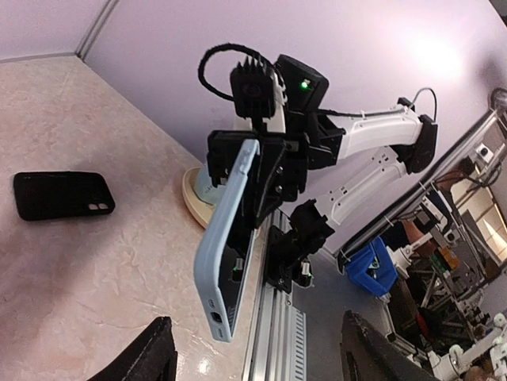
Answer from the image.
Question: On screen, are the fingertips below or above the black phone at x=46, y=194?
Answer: below

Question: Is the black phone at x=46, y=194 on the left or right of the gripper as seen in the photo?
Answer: left

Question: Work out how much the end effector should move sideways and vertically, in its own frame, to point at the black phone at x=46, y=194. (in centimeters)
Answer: 28.0 left, 5.2 down

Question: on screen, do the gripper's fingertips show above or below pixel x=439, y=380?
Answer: above

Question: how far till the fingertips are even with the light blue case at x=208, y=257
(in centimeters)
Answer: 3.3

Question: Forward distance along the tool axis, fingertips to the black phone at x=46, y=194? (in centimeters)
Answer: 21.1

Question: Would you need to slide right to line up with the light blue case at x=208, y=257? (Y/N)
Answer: N

